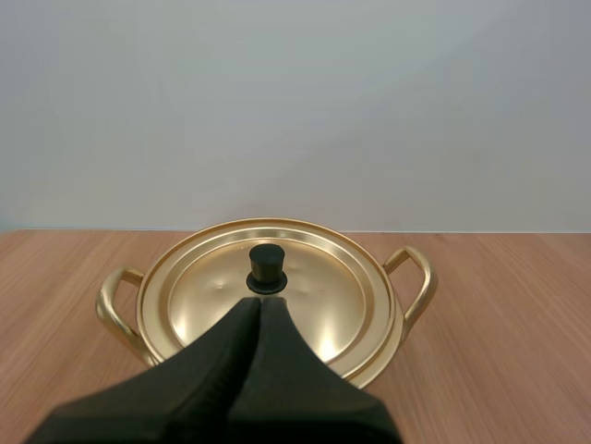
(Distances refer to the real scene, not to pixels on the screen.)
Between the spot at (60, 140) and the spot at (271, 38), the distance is 9.8 inches.
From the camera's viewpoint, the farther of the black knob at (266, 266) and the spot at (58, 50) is the spot at (58, 50).
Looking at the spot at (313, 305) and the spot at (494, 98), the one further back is the spot at (494, 98).
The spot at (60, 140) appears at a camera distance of 15.0 inches.
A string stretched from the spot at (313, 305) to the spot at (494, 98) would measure 12.0 inches.
